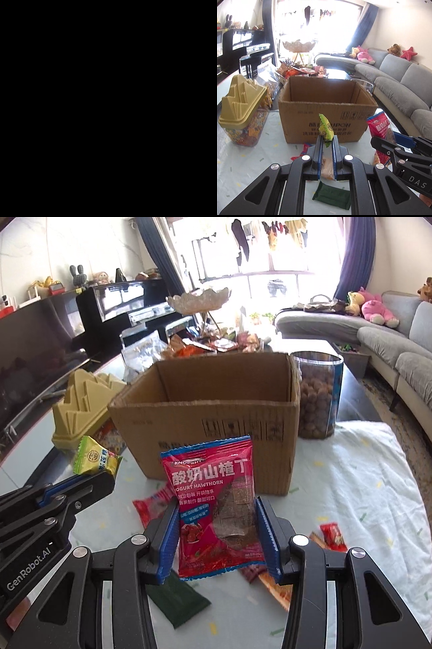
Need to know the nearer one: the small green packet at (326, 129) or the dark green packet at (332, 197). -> The small green packet
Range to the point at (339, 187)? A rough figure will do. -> 0.19 metres
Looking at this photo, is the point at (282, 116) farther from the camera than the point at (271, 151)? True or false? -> False
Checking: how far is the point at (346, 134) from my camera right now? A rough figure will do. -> 0.27 metres
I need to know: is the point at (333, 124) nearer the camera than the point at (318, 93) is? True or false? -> True
